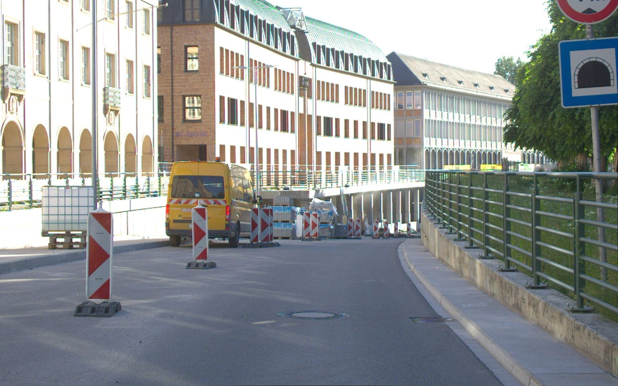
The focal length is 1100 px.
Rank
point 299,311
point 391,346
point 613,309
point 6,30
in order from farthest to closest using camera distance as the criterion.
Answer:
point 6,30 → point 299,311 → point 391,346 → point 613,309

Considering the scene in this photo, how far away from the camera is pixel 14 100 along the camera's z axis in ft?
160

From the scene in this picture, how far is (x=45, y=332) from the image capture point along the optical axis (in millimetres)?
11157

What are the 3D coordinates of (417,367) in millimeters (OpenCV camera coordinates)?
(932, 1493, 9295)

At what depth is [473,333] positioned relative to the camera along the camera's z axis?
11657 millimetres

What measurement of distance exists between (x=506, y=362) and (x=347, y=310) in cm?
426

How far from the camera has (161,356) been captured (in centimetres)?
970

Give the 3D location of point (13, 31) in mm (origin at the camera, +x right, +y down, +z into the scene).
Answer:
(-12985, -6938, 48734)

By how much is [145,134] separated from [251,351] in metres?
59.2

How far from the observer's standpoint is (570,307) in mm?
10384

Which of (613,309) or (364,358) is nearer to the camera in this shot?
(613,309)

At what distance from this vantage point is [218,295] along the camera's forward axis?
50.8ft

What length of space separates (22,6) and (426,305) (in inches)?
1546

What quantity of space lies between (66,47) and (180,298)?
140 feet

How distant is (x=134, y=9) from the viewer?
66075 millimetres

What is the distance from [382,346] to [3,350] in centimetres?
350

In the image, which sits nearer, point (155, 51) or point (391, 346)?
point (391, 346)

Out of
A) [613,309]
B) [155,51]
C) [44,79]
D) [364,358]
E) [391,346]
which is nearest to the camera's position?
[613,309]

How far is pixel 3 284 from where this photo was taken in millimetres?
16418

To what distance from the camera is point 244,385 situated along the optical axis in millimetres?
8366

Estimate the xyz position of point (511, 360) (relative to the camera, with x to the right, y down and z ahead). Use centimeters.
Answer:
(173, 143, 928)

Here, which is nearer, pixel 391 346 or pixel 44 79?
pixel 391 346

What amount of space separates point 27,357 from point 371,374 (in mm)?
2982
